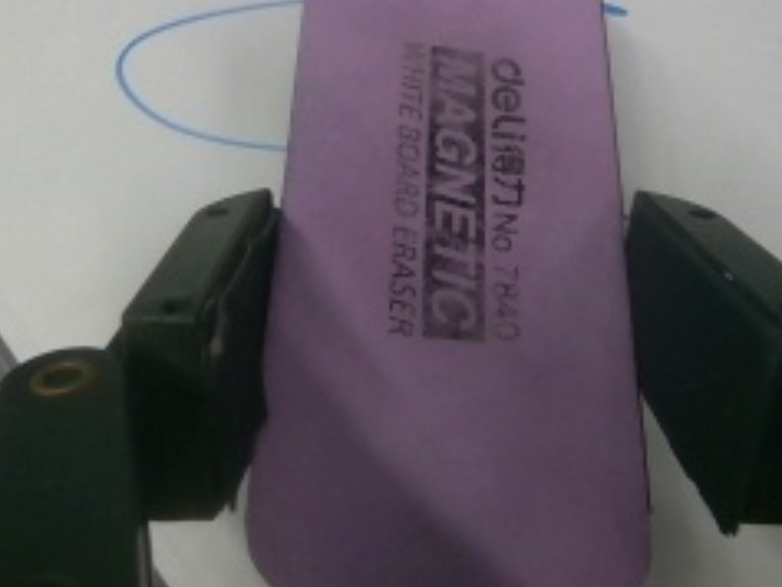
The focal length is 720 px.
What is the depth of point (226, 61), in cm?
15.4
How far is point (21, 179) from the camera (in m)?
0.146
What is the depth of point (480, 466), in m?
0.083
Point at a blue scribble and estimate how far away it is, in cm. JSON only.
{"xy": [226, 11], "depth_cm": 16.0}
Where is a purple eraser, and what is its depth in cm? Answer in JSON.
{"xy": [450, 479], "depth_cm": 8.2}
